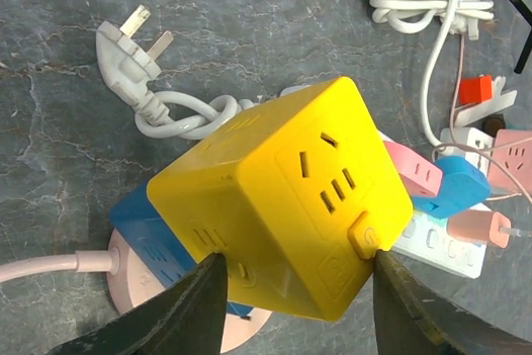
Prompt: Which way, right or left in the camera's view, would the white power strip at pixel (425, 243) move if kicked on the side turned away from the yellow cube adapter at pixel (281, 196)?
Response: Left

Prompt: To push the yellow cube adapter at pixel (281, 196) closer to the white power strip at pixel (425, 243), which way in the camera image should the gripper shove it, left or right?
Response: Right

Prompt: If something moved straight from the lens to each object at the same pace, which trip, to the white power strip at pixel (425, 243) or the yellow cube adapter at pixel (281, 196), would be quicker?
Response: The yellow cube adapter

